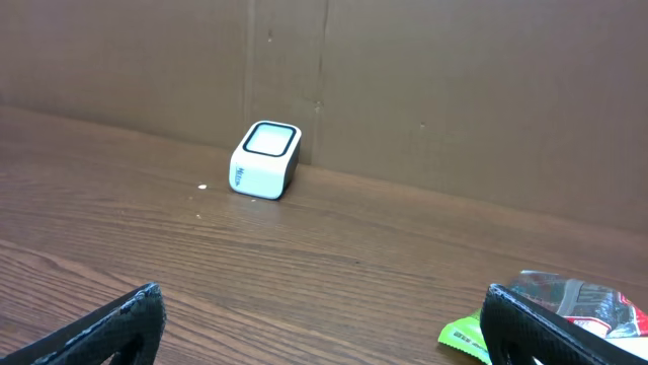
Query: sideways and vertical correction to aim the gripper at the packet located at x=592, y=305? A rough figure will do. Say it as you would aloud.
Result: right: twenty-four centimetres; down: fifteen centimetres
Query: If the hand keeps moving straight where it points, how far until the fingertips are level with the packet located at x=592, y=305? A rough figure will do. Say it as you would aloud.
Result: fourteen centimetres
